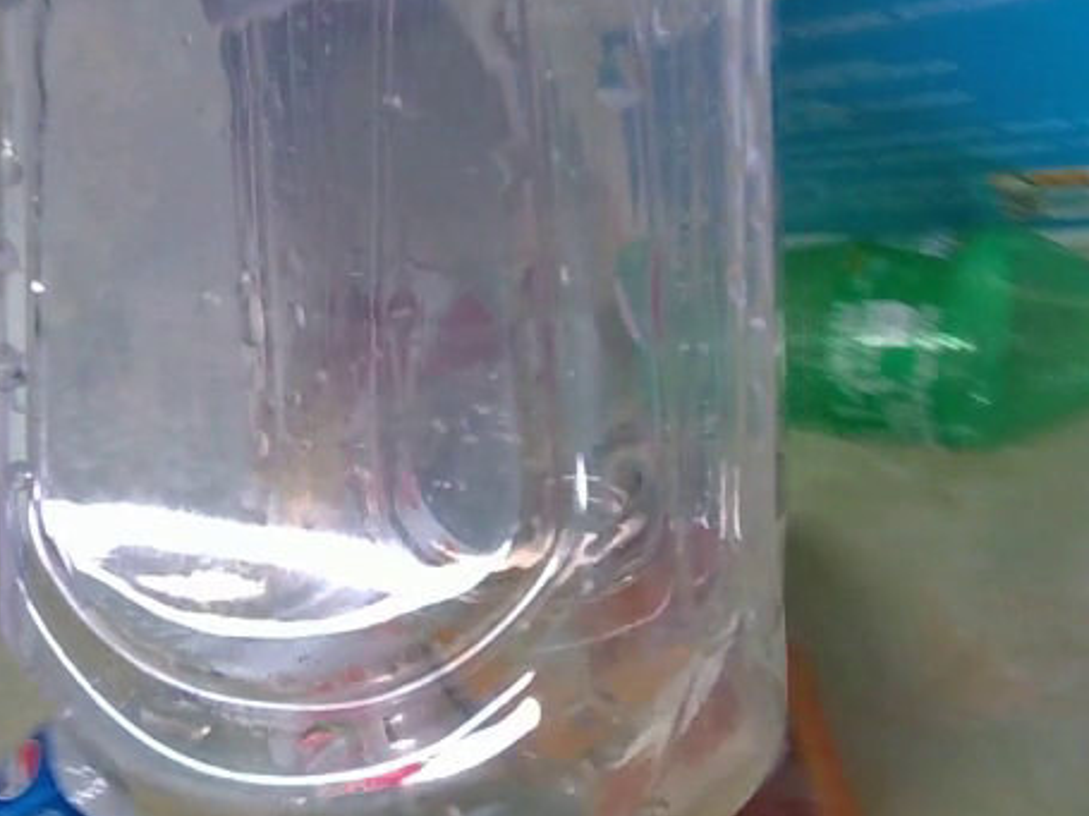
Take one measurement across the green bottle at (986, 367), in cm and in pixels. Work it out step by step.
Actual span ~ 5.6 cm
Opposite edges: (981, 231), (990, 444)
Apparent span = sqrt((990 - 981)**2 + (444 - 231)**2) = 213 px
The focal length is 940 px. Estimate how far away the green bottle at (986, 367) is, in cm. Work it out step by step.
Depth = focal length * actual span / apparent span = 940 * 5.6 / 213 = 24.7 cm
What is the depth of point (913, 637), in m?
0.260
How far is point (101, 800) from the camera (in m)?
0.375
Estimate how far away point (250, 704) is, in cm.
6.3
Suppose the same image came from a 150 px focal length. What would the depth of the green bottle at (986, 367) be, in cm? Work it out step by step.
Depth = focal length * actual span / apparent span = 150 * 5.6 / 213 = 3.9 cm
